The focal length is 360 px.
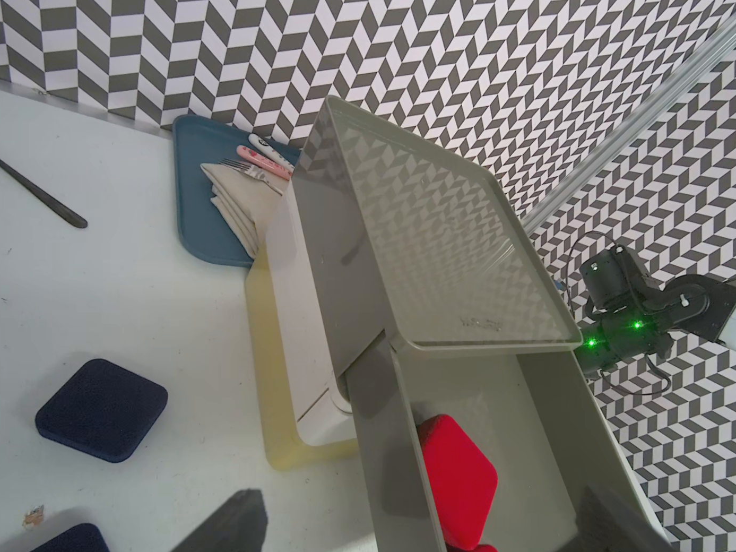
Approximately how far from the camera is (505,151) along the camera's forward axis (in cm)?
69.1

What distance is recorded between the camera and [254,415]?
1.089 feet

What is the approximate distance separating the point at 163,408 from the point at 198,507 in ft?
0.246

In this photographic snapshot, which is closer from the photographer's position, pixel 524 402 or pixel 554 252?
pixel 524 402

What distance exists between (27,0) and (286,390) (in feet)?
1.314

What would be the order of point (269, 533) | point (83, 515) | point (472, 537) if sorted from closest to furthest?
point (472, 537)
point (83, 515)
point (269, 533)

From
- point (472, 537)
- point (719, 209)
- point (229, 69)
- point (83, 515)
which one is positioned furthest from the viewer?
point (719, 209)

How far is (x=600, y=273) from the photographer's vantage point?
1.451ft

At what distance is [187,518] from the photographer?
269 millimetres

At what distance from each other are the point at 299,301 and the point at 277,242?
0.071 meters

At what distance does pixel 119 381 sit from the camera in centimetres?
28.3

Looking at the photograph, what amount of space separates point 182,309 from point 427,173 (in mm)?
257

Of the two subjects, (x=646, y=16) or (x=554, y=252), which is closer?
(x=646, y=16)

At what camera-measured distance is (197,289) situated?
373 mm

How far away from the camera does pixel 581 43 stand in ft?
1.791

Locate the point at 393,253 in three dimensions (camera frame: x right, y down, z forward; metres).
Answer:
(0.018, -0.012, 0.225)

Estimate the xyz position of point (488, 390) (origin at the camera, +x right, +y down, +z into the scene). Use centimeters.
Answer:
(10.3, 9.1, 28.8)

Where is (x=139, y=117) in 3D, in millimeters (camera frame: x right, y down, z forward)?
(-269, -175, 468)

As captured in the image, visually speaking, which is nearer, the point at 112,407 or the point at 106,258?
the point at 112,407

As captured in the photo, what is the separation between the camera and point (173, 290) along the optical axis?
360 mm

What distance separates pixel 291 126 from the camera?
0.531 m

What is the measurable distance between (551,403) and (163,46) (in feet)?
1.708

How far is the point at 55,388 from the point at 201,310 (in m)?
0.115
